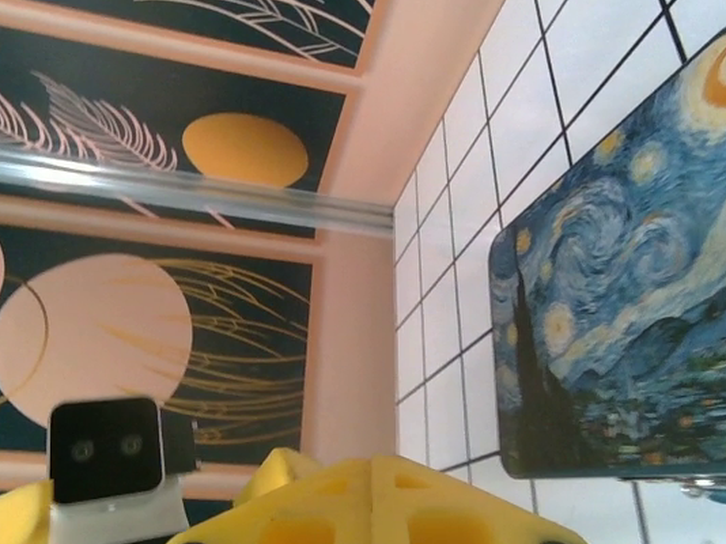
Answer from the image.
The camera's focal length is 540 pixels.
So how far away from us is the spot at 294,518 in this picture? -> 70 millimetres.
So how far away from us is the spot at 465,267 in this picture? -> 526 millimetres.
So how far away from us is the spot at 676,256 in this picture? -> 172 millimetres.
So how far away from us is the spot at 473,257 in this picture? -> 511 millimetres.
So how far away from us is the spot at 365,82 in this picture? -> 659 millimetres.
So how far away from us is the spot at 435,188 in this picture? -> 643 millimetres.
